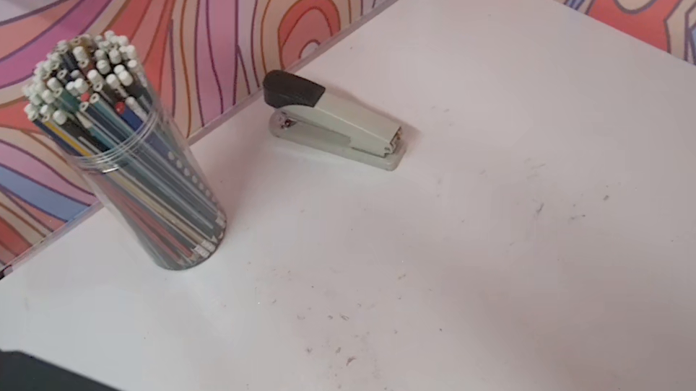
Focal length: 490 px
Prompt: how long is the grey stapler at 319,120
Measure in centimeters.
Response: 14.3 centimeters or so.

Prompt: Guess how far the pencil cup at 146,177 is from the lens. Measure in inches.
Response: Approximately 14.9 inches.

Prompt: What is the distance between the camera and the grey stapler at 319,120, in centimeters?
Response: It's roughly 47.3 centimeters from the lens.

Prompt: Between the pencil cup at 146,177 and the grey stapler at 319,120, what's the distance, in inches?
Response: I get 7.1 inches.

